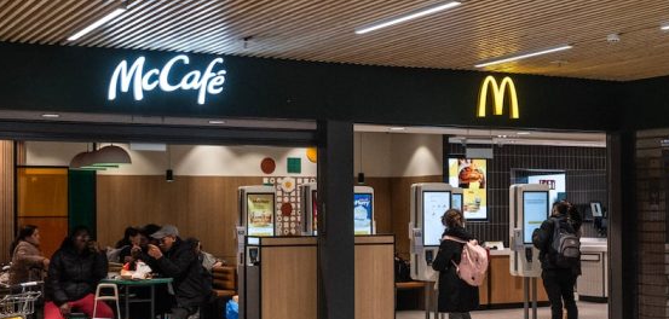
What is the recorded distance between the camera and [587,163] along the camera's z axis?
20.1m

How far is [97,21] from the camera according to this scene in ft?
26.4

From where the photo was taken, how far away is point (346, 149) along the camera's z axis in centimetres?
1030

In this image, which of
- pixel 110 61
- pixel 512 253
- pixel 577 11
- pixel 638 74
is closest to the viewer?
pixel 577 11

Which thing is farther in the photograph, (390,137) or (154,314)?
(390,137)

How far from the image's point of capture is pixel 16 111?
905 cm

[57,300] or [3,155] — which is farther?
[3,155]

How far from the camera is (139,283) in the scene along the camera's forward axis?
34.7 feet

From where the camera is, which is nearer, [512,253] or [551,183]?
[512,253]

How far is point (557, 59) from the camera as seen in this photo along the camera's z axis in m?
10.2

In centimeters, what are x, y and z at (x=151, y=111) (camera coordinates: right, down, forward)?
(-150, -39, 945)

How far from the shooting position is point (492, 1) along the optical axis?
739cm

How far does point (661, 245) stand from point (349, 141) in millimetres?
3591

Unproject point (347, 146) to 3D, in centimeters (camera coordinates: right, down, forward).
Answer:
(12, -11, 1030)

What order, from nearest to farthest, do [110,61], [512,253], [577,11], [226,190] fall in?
[577,11] → [110,61] → [512,253] → [226,190]

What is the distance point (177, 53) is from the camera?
9.63m

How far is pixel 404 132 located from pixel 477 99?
6.45 metres

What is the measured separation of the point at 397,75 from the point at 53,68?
10.5 ft

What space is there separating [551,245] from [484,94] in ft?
8.92

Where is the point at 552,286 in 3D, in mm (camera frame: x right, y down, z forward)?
(2487, 1457, 13035)

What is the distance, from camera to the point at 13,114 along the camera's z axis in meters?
9.26

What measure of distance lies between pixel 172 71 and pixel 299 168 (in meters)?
8.25

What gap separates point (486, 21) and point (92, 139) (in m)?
3.41
